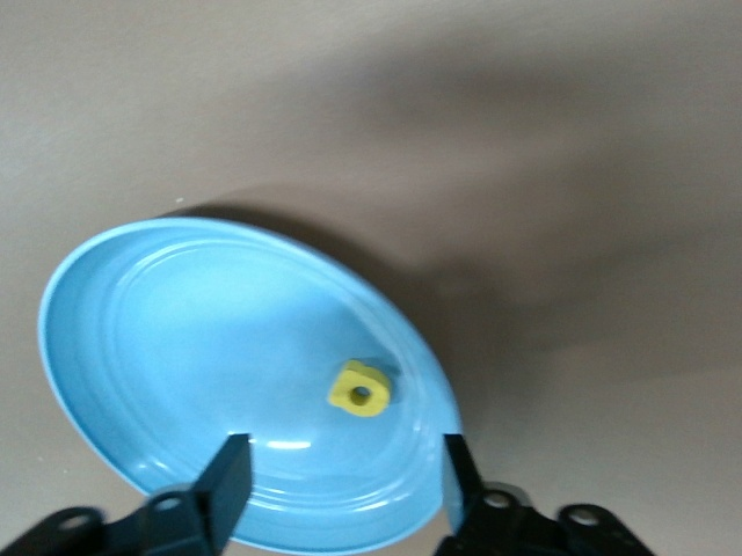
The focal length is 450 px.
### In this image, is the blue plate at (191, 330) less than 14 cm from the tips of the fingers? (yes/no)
yes

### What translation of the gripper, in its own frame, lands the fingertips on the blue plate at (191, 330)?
left 7.4 cm, up 3.6 cm, forward 4.6 cm

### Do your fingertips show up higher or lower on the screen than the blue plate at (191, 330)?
lower

